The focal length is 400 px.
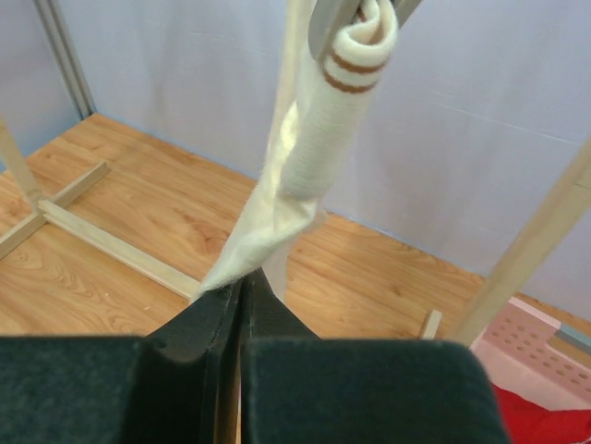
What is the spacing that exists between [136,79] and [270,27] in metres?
0.316

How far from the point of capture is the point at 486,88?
0.427 meters

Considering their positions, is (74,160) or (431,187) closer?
(431,187)

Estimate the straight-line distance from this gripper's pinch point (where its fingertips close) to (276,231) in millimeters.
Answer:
48

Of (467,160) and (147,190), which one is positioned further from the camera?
(147,190)

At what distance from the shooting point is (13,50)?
0.648 metres

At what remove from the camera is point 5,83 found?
0.655 metres

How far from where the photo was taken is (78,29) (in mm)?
676

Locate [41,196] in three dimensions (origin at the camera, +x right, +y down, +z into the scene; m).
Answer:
(-0.397, -0.040, 0.582)

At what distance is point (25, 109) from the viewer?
0.706 meters

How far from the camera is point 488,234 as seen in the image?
54.3cm

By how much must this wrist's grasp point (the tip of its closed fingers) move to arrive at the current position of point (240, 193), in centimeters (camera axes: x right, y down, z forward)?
(-7.7, -6.7, 53.1)

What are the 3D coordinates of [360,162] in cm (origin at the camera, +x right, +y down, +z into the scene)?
(9.0, -8.4, 56.9)

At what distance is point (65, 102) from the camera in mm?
774

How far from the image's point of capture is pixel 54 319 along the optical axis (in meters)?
0.502

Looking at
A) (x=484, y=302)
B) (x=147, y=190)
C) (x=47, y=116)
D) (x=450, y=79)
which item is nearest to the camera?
(x=484, y=302)

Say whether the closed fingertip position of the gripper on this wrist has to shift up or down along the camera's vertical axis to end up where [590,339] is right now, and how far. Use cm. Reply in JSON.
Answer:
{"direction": "down", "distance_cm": 10.6}

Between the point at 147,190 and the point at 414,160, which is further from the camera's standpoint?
the point at 147,190

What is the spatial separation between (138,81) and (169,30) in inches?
5.76

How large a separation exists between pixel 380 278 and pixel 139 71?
1.740 ft

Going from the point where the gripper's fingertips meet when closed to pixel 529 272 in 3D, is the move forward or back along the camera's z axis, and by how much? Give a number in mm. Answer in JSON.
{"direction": "forward", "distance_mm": 92}

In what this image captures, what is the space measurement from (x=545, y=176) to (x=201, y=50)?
0.475m

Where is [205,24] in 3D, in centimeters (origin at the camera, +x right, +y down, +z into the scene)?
(-12.7, -27.6, 54.3)

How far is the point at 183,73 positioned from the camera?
24.60 inches

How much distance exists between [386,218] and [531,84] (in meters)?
0.263

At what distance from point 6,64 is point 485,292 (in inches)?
31.60

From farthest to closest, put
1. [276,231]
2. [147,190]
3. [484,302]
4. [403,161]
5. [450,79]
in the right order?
[147,190], [403,161], [450,79], [484,302], [276,231]
